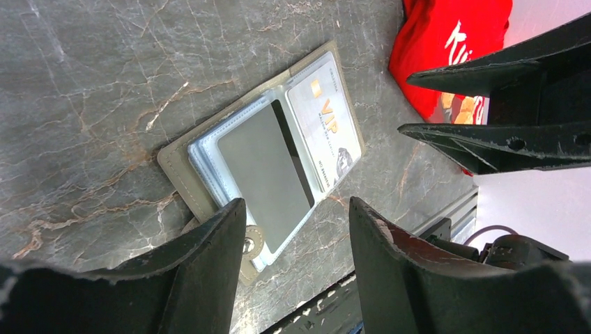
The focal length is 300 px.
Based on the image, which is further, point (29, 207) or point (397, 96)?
point (397, 96)

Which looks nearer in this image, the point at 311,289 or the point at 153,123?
the point at 153,123

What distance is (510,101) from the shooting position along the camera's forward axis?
227mm

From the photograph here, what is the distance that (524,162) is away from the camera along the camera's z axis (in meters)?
0.21

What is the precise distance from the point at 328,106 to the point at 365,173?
0.10m

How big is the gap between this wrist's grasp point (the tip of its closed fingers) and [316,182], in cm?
7.4

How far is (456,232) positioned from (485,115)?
0.749ft

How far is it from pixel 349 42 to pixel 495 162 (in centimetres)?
15.1

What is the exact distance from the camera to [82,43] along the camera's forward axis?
0.12 m

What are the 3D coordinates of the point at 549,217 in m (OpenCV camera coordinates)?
(0.479, 0.095, 0.573)

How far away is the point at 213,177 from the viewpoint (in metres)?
0.16

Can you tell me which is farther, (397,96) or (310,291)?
(397,96)

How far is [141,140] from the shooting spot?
0.14 m

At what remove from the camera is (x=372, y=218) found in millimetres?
112

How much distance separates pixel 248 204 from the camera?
0.582 ft

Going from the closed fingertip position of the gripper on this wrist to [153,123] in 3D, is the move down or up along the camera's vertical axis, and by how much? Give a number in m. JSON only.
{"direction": "up", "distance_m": 0.040}

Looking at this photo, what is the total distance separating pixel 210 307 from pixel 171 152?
0.09m

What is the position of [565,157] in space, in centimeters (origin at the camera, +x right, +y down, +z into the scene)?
(15.2, -0.6, 17.1)

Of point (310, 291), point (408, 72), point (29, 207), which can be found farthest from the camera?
point (408, 72)

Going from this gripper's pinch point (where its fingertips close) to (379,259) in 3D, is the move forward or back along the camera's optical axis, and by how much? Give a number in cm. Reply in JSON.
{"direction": "back", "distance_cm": 5.7}

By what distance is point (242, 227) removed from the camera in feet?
0.45

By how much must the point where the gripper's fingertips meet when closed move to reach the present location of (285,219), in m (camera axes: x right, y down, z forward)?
(-0.008, 0.016, 0.052)

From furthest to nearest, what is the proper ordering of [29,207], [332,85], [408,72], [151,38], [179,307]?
[408,72]
[332,85]
[151,38]
[29,207]
[179,307]

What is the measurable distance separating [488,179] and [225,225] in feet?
2.24

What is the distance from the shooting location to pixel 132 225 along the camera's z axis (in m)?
0.14

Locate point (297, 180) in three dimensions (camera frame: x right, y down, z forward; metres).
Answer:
(-0.002, 0.009, 0.207)

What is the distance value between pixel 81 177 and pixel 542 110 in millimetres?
274
